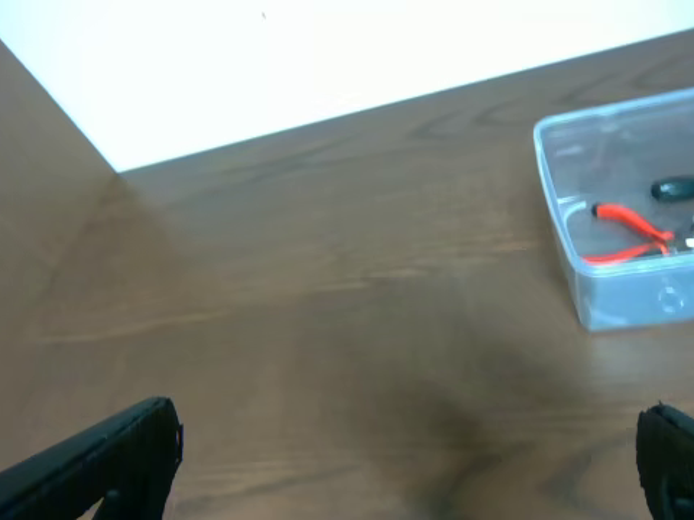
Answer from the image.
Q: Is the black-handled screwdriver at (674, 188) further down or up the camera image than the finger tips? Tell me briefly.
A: The black-handled screwdriver at (674, 188) is further up in the camera image.
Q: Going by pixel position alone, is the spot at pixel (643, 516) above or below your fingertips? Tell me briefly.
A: The spot at pixel (643, 516) appears below the fingertips in the photo.
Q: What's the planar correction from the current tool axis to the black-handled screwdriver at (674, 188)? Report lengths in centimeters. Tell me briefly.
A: Move 25.5 centimeters right and 6.3 centimeters down.
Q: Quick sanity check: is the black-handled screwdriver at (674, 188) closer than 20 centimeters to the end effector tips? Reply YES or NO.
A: NO
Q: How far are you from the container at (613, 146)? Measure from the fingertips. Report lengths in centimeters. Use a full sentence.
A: The distance from the fingertips to the container at (613, 146) is 42.5 centimeters.
